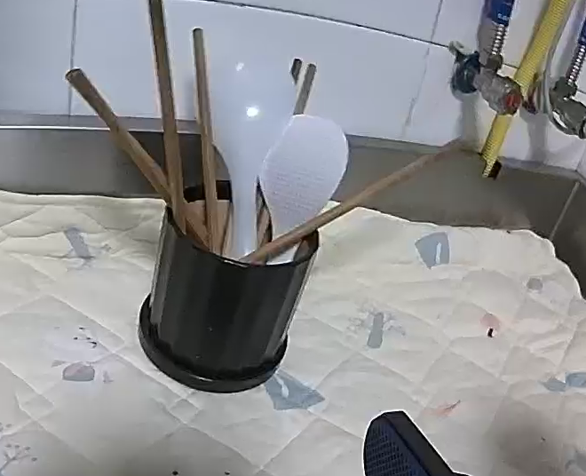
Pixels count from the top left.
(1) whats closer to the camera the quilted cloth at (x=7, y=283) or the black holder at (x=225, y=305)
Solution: The black holder is closer to the camera.
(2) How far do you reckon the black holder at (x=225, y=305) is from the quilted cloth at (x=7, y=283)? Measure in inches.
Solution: The distance is about 7.5 in.
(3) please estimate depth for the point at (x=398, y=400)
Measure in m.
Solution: 0.413 m, roughly.
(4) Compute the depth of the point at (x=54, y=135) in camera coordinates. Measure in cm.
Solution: 39.8 cm.
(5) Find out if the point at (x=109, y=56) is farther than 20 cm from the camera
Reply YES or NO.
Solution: YES
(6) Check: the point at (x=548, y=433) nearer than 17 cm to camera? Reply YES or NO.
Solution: NO
